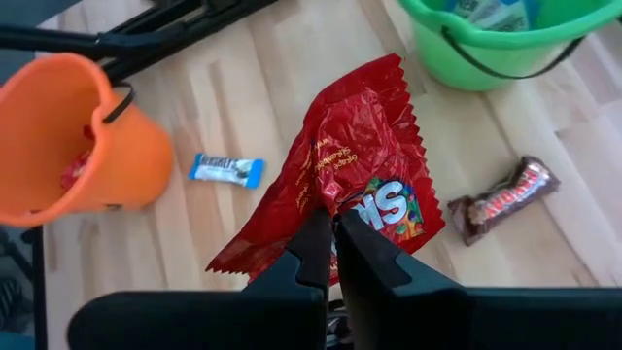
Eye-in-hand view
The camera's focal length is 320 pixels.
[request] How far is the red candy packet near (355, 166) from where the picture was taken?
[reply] Roughly 10 cm.
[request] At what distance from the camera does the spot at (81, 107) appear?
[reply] It's roughly 37 cm from the lens.
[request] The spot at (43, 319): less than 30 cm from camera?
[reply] no
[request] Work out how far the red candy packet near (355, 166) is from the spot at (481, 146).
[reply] Straight line: 26 cm.
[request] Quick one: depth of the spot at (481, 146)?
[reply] I'd say 31 cm.
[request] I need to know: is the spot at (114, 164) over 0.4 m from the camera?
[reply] no
